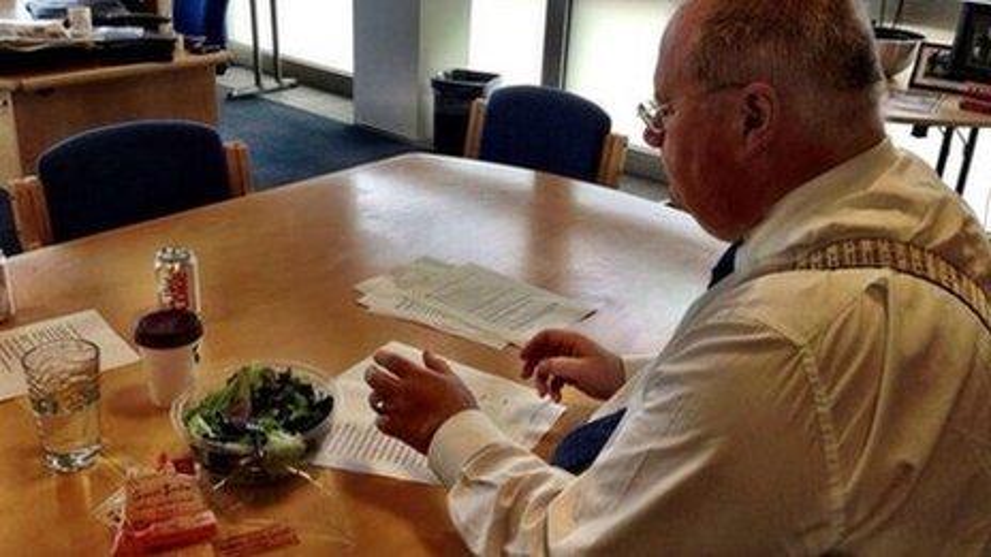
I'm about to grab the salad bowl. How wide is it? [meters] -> I'd estimate 0.17 meters.
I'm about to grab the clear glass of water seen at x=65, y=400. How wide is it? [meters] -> I'd estimate 0.07 meters.
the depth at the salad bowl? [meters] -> Its depth is about 1.56 meters.
